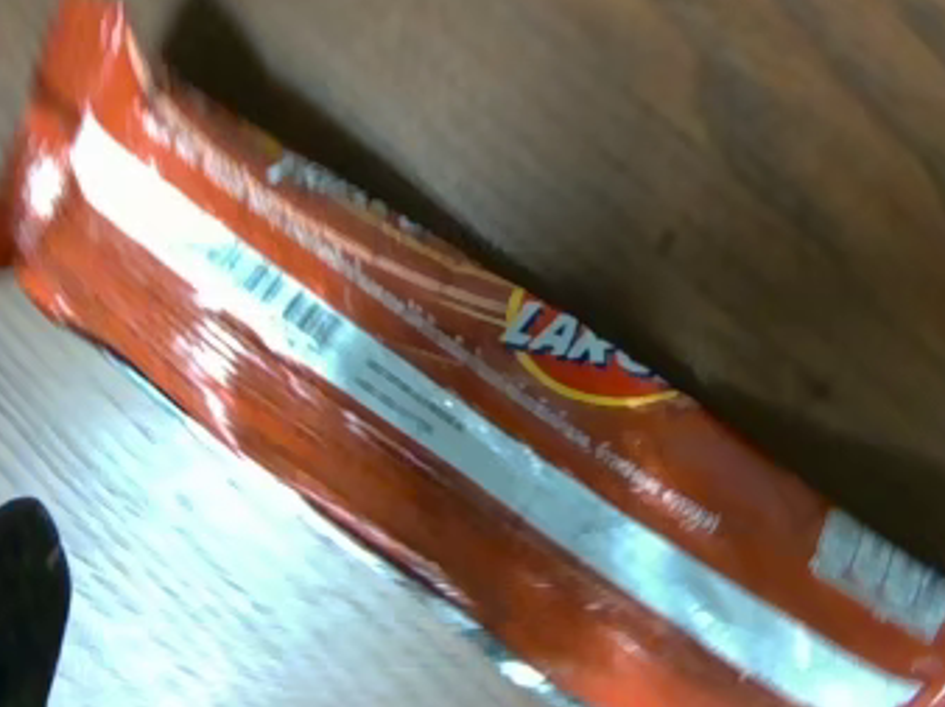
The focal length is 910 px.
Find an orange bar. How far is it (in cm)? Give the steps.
Position in the image: (448, 431)
Opposite edges: (406, 574), (578, 323)
Size in pixels = √((578 − 406)² + (574 − 323)²) = 304 px
Physical size ≈ 4.6 cm
Depth = focal length × physical size ÷ size in pixels = 910 × 4.6 ÷ 304 = 13.8 cm
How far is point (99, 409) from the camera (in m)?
0.162
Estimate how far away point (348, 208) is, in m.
0.139
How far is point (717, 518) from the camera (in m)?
0.132
